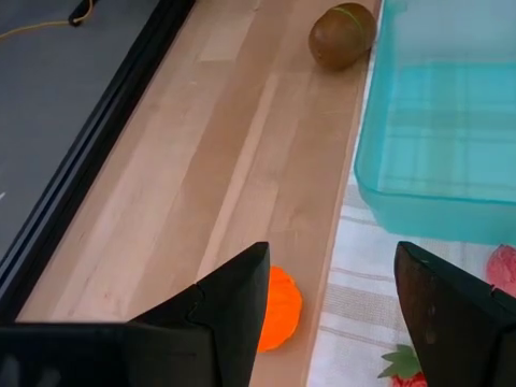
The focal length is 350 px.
From the viewpoint of someone standing in front of the camera but facing toward the lens, on which side, right or left, does the orange ribbed toy pumpkin sit relative to the strawberry at pixel 403,371? -> Right
A lid slides in horizontally and hides the strawberry at pixel 403,371 only after hiding the orange ribbed toy pumpkin. From which side of the image does it enter: right or left? -> Left
To bring the camera into contact with one of the strawberry at pixel 403,371 or the brown kiwi, which needs more travel? -> The brown kiwi
In a camera coordinate system whose z axis points into the scene, would the brown kiwi sit at a higher z than the orange ribbed toy pumpkin? -> Yes
Relative to the brown kiwi, is steering to the left a move away from or toward it? -> Away from
With y growing downward, would a filter keeping objects whose y is smaller than the y of the orange ribbed toy pumpkin keep the brown kiwi? -> Yes
